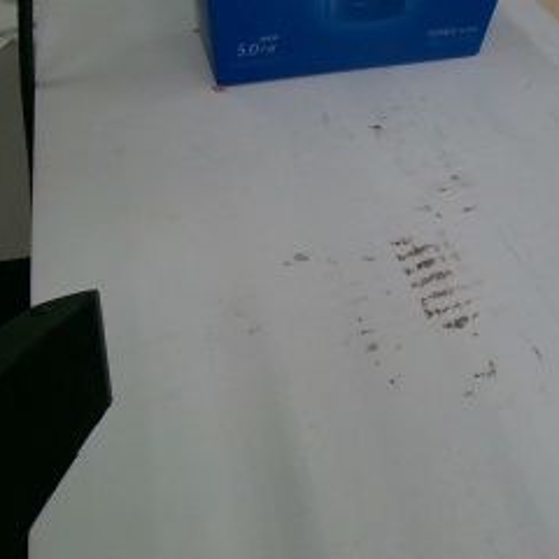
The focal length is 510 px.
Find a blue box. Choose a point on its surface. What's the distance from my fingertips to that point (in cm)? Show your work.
Where the fingertips would meet: at (341, 317), depth ≈ 11.2 cm
Blue box: at (273, 40), depth ≈ 39.9 cm
Ahead = object depth - fingertip depth = 39.9 - 11.2 = 28.7 cm
Right of the fingertips ≈ -3.0 cm
Down from the fingertips ≈ -19.8 cm
Total distance = sqrt(ahead^2 + right^2 + down^2) = sqrt(28.7^2 + (-3.0)^2 + (-19.8)^2) = 35.0 cm
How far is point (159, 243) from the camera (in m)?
0.33
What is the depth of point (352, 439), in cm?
25.7
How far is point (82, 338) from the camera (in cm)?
8.5
